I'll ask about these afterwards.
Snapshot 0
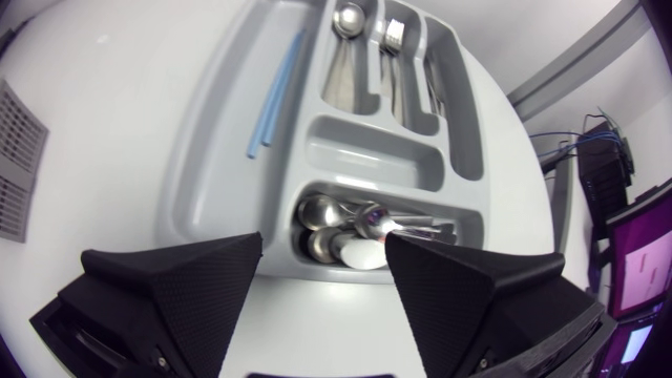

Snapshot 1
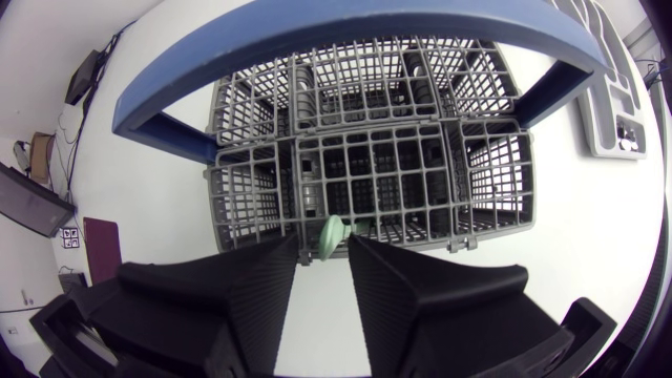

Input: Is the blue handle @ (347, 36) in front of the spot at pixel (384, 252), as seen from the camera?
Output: Yes
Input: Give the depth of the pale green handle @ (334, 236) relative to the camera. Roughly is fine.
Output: 0.11 m
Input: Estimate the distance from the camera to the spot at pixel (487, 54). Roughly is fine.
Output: 0.13 m
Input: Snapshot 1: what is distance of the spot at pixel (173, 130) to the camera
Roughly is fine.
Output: 0.11 m
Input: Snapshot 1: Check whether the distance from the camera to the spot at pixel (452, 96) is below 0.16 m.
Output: Yes
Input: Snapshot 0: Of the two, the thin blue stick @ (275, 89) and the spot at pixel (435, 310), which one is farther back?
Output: The thin blue stick @ (275, 89)
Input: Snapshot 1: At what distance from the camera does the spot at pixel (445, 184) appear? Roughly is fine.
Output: 0.13 m
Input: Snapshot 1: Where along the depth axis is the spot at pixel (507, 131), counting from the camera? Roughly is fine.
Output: 0.12 m
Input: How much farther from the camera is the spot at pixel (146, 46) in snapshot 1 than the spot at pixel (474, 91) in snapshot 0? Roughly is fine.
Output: 0.13 m
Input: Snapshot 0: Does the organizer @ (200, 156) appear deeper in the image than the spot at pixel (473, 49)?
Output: No
